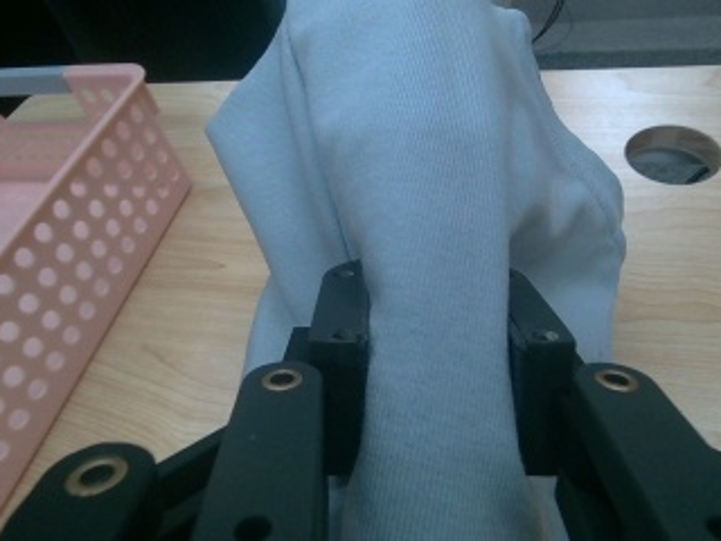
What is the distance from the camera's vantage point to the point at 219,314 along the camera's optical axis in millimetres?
276

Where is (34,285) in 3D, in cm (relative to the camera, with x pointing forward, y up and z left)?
(23.5, -0.7, 15.3)

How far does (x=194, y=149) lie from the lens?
376 millimetres

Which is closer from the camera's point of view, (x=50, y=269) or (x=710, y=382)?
(x=710, y=382)

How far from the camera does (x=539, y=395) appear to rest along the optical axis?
0.250 feet

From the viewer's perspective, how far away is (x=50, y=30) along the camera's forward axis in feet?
3.595

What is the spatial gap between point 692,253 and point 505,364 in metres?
0.206

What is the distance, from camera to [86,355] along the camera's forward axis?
0.271m

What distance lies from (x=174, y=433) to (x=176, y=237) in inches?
5.21

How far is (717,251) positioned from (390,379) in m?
0.226

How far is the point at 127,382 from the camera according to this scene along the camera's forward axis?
0.864 feet

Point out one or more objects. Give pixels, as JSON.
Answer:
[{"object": "light blue cloth", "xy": [411, 170]}]

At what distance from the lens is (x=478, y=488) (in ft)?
0.235

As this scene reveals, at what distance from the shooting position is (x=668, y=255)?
0.765ft

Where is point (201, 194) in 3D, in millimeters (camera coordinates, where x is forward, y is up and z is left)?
(341, 52, 109)

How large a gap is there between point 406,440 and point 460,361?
0.59 inches

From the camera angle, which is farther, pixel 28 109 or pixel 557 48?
pixel 557 48

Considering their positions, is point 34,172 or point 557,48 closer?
point 34,172
